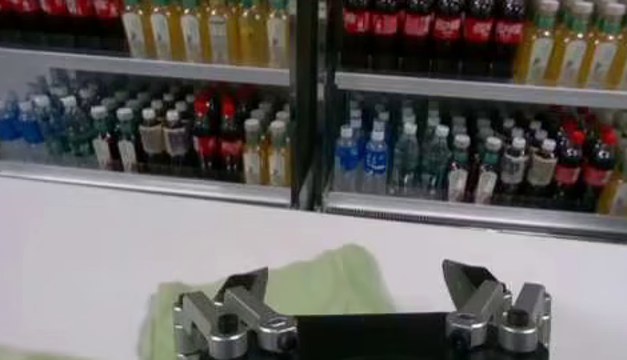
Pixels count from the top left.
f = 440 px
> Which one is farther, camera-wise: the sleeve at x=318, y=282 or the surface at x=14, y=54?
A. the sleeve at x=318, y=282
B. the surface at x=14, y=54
B
